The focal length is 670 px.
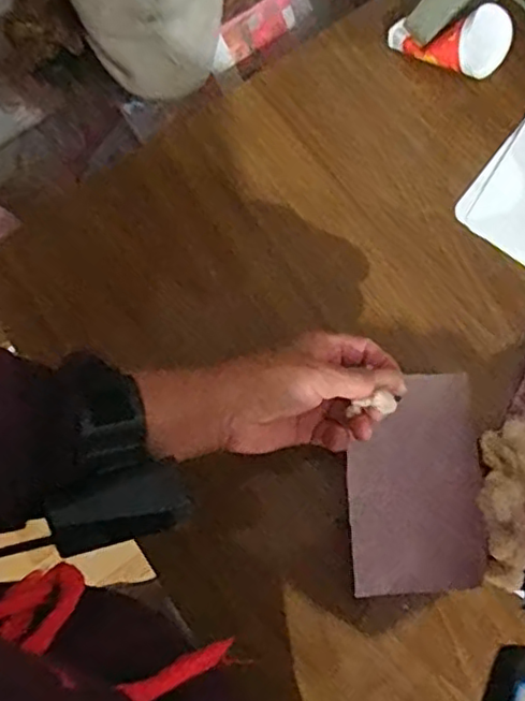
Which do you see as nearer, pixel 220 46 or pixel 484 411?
pixel 484 411

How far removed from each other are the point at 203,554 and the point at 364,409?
0.17 metres

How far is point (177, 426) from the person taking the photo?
0.38m

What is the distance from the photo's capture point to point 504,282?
0.50 metres

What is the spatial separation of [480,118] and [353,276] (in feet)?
0.56

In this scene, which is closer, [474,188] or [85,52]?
[474,188]

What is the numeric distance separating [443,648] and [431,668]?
0.02m

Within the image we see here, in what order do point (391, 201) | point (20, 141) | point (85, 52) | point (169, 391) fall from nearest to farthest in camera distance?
point (169, 391), point (391, 201), point (85, 52), point (20, 141)

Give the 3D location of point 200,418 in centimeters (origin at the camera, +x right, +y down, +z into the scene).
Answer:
(-3.4, 3.8, 38.3)

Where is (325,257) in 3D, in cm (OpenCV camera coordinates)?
(5.2, -7.3, 52.9)

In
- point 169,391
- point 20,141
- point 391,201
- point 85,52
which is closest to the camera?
point 169,391

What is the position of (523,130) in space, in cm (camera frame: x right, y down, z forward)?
(21.1, -17.7, 52.6)

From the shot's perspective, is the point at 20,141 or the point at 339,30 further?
the point at 20,141

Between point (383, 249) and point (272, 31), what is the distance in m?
0.24

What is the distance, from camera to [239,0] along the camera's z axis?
0.58 metres

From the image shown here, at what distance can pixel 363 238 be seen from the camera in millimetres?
529

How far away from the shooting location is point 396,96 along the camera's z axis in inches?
21.81

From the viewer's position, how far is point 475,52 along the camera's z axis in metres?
0.53

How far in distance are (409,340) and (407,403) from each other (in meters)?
0.05

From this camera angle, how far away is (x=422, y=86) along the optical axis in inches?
21.76

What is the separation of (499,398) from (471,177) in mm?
180

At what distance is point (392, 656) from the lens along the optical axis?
44.8 centimetres

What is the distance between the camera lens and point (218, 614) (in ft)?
1.60
